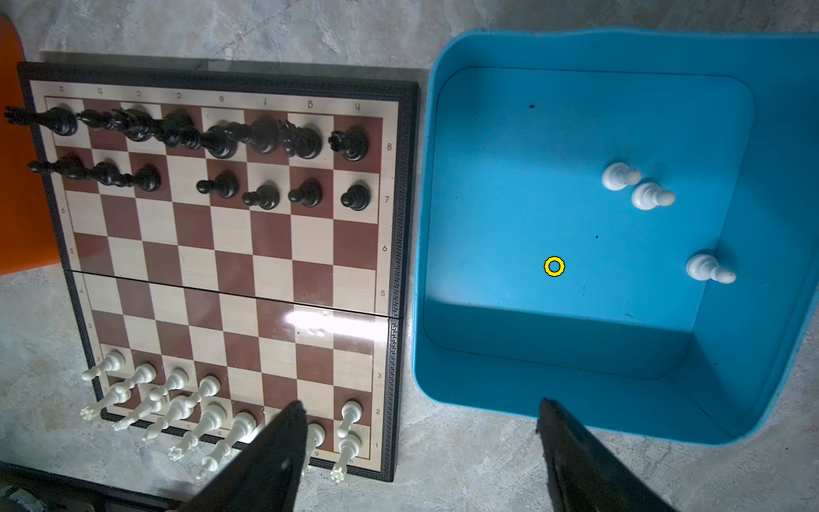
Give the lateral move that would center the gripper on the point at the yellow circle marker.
right by 0.093 meters
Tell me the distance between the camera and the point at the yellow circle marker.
approx. 0.198 meters
